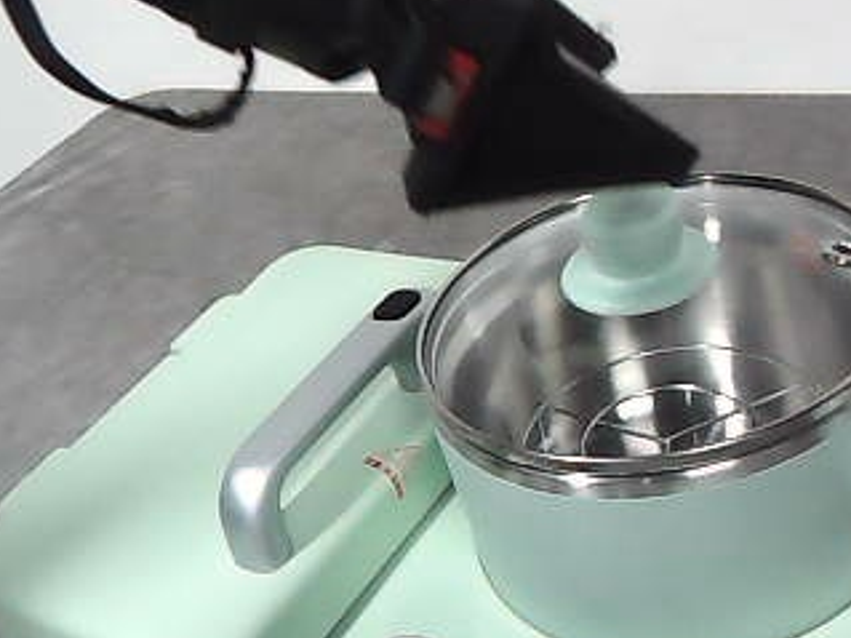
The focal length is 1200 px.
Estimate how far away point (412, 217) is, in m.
0.79
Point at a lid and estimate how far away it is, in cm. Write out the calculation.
Location: (649, 332)
Endpoints: (633, 187), (698, 473)
Size in the image = √((698 − 633)² + (473 − 187)²) = 293 px
Physical size ≈ 9.2 cm
Distance = focal length × physical size / size in the image = 1200 × 9.2 / 293 = 37.7 cm
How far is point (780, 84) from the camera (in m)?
0.78
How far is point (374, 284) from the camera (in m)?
0.57
